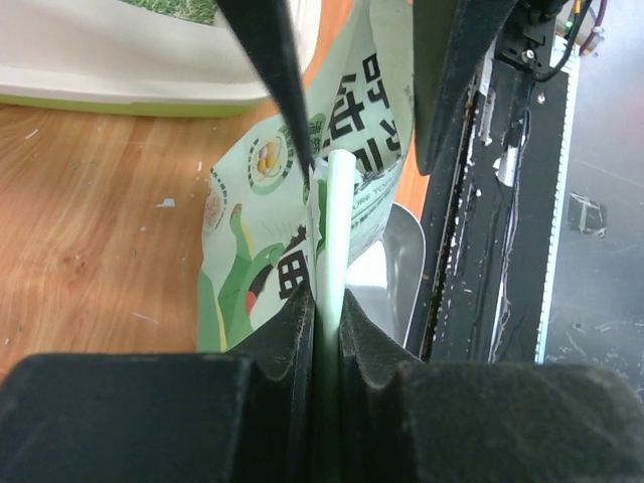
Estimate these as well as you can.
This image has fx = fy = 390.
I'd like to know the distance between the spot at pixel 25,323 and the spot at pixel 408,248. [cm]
30.5 centimeters
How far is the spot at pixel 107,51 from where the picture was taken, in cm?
22.8 centimeters
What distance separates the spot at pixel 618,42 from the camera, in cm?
51.5 centimeters
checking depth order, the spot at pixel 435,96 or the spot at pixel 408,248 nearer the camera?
The spot at pixel 435,96
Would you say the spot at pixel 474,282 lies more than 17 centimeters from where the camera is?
Yes
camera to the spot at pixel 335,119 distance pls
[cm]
17.0 centimeters
